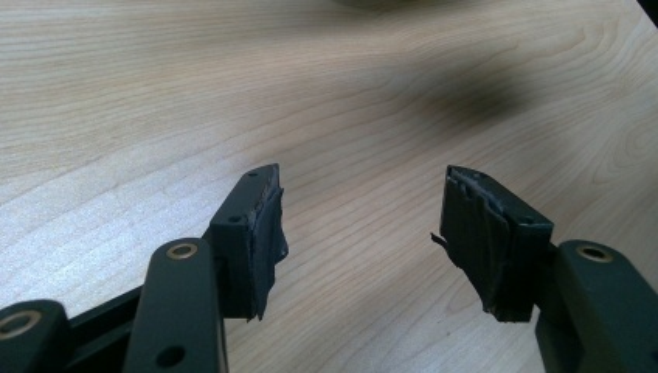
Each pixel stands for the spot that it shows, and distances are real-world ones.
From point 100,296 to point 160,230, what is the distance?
2.9 centimetres

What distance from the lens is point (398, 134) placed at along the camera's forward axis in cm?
19.9

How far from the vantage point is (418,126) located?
0.681ft

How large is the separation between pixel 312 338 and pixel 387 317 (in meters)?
0.04

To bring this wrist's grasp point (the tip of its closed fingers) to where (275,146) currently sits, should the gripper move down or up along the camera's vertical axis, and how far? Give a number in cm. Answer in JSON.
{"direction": "up", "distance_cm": 2.1}

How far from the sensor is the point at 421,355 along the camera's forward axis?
15.7cm

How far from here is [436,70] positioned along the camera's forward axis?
0.23 m

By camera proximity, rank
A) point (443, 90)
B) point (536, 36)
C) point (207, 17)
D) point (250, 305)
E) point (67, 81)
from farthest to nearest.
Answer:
point (536, 36) > point (443, 90) > point (207, 17) > point (67, 81) > point (250, 305)

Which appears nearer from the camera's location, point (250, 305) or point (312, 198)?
point (250, 305)

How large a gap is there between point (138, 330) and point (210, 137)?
115 millimetres

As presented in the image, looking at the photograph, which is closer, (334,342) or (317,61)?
(334,342)

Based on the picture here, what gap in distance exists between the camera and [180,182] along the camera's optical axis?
0.462 feet

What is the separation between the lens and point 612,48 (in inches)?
14.57

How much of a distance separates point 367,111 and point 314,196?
0.213 feet

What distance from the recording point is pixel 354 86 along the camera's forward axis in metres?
0.20

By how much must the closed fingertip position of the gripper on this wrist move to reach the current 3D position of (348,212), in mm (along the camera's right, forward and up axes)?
(0, 56, -11)

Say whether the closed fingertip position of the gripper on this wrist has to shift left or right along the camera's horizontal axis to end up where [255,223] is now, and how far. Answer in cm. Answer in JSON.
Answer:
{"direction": "left", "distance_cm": 2.7}

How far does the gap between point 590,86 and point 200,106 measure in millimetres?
354

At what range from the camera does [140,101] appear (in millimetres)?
146

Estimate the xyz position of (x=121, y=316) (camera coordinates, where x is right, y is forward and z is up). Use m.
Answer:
(-0.040, 0.065, -0.025)

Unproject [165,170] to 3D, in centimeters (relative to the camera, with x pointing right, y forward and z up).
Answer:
(-6.8, 14.0, 0.7)

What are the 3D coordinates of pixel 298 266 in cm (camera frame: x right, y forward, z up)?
(-1.3, 14.8, -3.5)

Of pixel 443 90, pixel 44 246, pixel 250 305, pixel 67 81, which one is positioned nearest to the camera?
pixel 250 305

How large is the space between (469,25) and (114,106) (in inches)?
10.26

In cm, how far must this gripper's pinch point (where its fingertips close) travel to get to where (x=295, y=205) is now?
5.3

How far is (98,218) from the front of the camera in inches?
4.91
